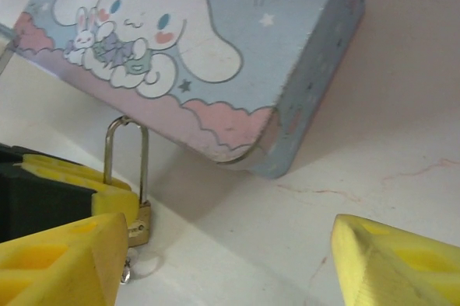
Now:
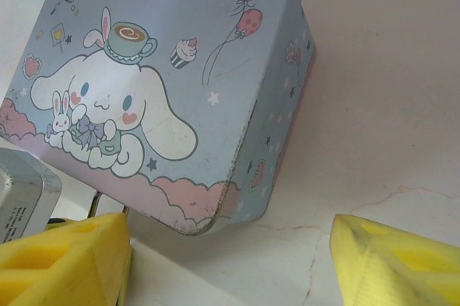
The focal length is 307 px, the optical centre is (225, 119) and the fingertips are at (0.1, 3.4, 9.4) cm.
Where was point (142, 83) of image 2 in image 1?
[184, 2]
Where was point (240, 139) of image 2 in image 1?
[294, 63]
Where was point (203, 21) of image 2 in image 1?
out of view
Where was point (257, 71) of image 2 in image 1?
out of view
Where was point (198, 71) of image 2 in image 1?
out of view
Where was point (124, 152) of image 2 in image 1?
[154, 72]
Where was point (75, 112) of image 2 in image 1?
[102, 29]
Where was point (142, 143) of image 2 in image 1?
[176, 63]
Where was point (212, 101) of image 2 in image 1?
[265, 22]
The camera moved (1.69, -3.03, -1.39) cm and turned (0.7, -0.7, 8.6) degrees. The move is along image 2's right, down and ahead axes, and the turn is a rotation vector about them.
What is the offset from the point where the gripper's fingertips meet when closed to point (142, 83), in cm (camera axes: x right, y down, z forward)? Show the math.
Same point in image 1: (184, 2)
Lens distortion: small
Without the rotation = (184, 2) rotated by (-0.7, 0.7, -8.6) degrees = (171, 14)
Parallax in y = 14 - 83 = -69 px
Pixels from centre = 14 - 119 = -105 px
Depth = (focal length × move down - pixels from centre × move ahead) / parallax = (307 × (-3.03) - (-105) × (-1.39)) / (-69) = (-930.21 - 145.95) / (-69) = -1076.16 / (-69) = 15.6 cm
Right of the camera = (x - centre x) × depth / focal length = (142 - 225) × 15.6 / 307 = -4.2 cm
Down from the camera = (y - centre y) × depth / focal length = (83 - 119) × 15.6 / 307 = -1.8 cm
From the fingertips = (right, down, depth) - fingertips = (-4.2, -1.8, 15.6) - (0.1, 3.4, 9.4) = (-4.3, -5.2, 6.2) cm
Between the fingers? no
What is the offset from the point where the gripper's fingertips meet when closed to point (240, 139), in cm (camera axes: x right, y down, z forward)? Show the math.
Same point in image 1: (294, 63)
Lens distortion: small
Without the rotation = (294, 63) rotated by (-0.7, 0.7, -8.6) degrees = (289, 57)
Parallax in y = 57 - 139 = -82 px
Pixels from centre = 57 - 119 = -62 px
Depth = (focal length × move down - pixels from centre × move ahead) / parallax = (307 × (-3.03) - (-62) × (-1.39)) / (-82) = (-930.21 - 86.18) / (-82) = -1016.39 / (-82) = 12.4 cm
Right of the camera = (x - centre x) × depth / focal length = (240 - 225) × 12.4 / 307 = 0.6 cm
Down from the camera = (y - centre y) × depth / focal length = (139 - 119) × 12.4 / 307 = 0.8 cm
From the fingertips = (right, down, depth) - fingertips = (0.6, 0.8, 12.4) - (0.1, 3.4, 9.4) = (0.5, -2.6, 3.0) cm
Between the fingers? no
